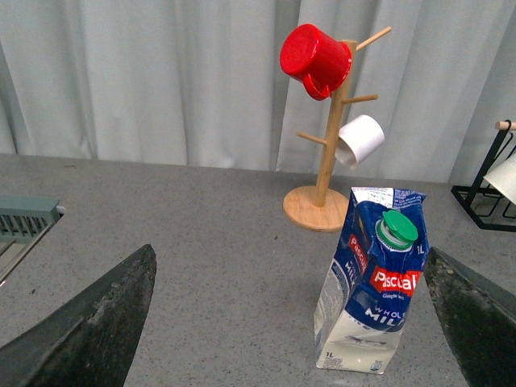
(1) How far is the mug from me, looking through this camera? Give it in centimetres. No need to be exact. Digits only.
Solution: 39
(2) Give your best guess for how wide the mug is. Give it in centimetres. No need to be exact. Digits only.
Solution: 9
